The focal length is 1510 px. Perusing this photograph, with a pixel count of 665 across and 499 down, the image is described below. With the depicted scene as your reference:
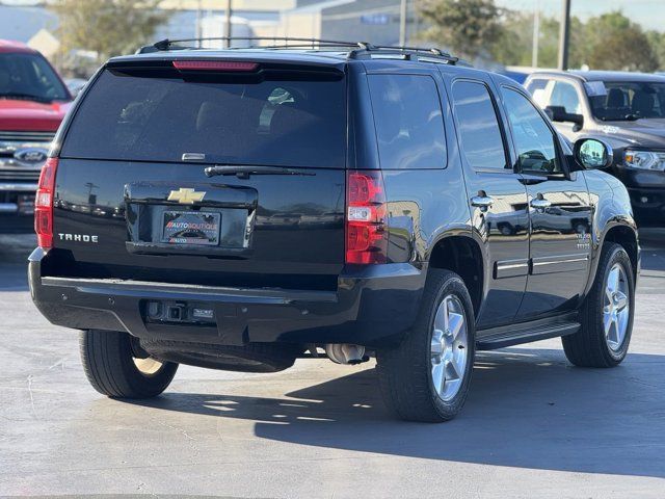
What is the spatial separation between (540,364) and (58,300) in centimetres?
366

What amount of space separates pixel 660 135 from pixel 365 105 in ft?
32.3

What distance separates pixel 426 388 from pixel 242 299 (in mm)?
1082

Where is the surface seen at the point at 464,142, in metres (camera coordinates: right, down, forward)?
(0.69, -0.56, 7.88)

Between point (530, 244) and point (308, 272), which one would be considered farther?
point (530, 244)

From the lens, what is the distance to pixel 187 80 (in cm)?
727

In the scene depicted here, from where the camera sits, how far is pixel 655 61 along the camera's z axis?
68250mm

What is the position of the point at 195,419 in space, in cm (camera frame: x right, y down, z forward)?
(-69, 86, 765)

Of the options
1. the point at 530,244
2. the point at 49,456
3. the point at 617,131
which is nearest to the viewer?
the point at 49,456

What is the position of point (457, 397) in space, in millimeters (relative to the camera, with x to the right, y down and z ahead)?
(639, 756, 7680)

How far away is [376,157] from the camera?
22.7 feet

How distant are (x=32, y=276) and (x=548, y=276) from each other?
302 cm

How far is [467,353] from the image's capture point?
25.5 feet

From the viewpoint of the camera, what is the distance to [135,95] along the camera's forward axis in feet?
24.0

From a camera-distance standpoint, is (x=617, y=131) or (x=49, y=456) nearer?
(x=49, y=456)

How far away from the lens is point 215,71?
7.17 m

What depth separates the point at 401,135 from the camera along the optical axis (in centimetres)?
724

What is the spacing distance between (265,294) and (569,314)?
9.63ft

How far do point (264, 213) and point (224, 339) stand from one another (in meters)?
0.62

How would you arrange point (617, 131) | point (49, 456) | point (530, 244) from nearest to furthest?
point (49, 456) → point (530, 244) → point (617, 131)

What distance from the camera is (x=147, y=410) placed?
25.8ft

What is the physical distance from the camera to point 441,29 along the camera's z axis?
75812 mm
